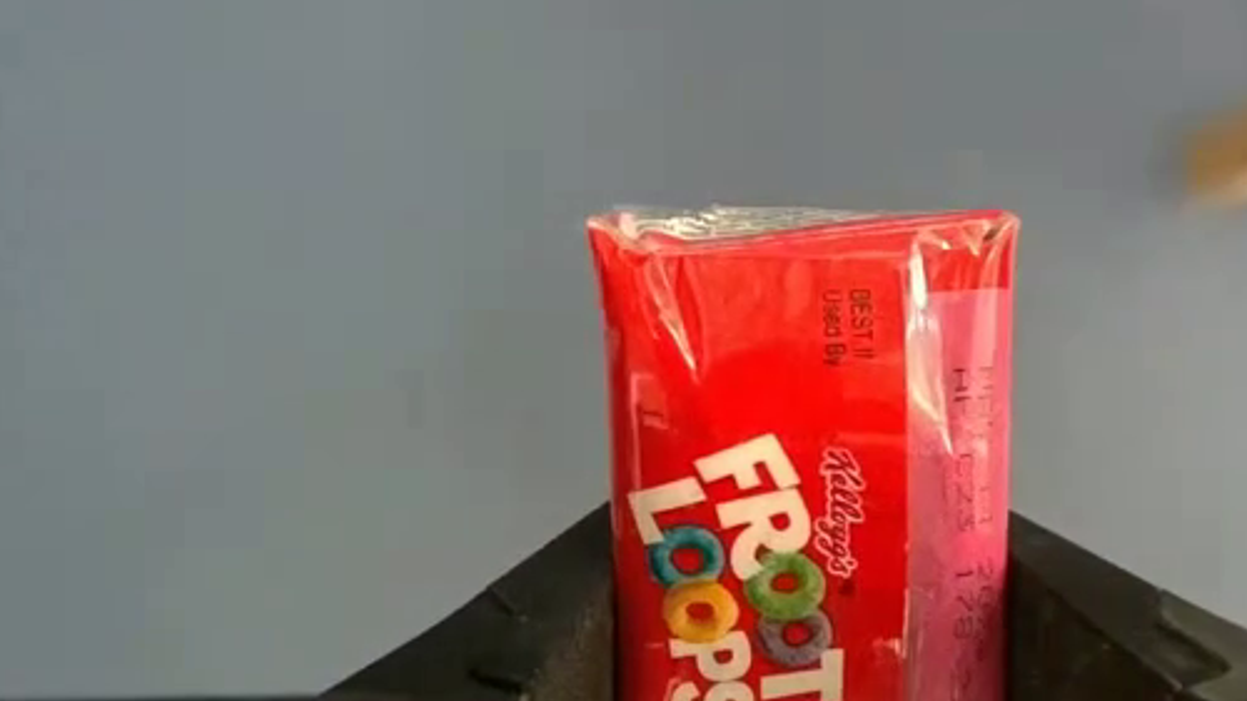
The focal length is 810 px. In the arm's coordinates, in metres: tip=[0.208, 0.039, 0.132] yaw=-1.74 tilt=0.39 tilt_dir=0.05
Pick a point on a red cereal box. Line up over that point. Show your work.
Red cereal box: at (806, 323)
Spot straight below the gripper: (812, 534)
Error right in the picture ≈ 0.000 m
Error up in the picture ≈ 0.025 m
Picture right, in the arm's axes = (cos(yaw), sin(yaw)) = (cos(-1.74), sin(-1.74)) = (-0.168, -0.986)
Picture up, in the arm's axes = (-sin(yaw), cos(yaw)) = (0.986, -0.168)
Move = error right · picture right + error up · picture up = 0.000 · (-0.168, -0.986) + 0.025 · (0.986, -0.168) = (0.025, -0.004) m
Goal = tip + move = (0.208, 0.039) + (0.025, -0.004) = (0.233, 0.035) m
Distance to move = √(0.025² + (-0.004)²) = 0.025 m
Lined up already (within 0.02 m)? 0.025 ≥ 0.02, so no
